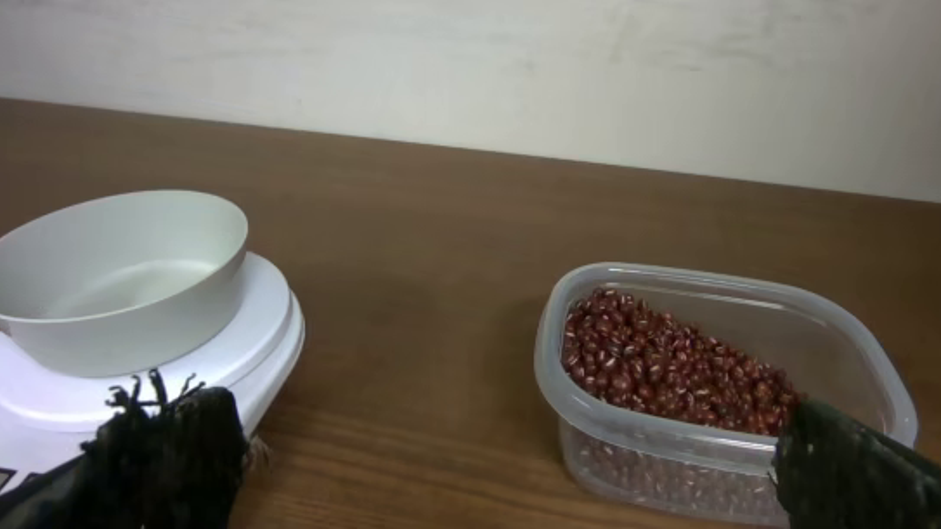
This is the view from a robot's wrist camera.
Drag the white scale @ 40,410 horizontally toward the nearest side edge of the frame. Which of its sides is at the front, left or right? Left
Scanning this image right to left, as in Arabic, would you reach the white scale @ 40,410 after or before the centre? After
Which way should the camera turn, right or left, for the white bowl @ 104,285 to still be visible after whatever is at the centre of the current view has left the frame? Left
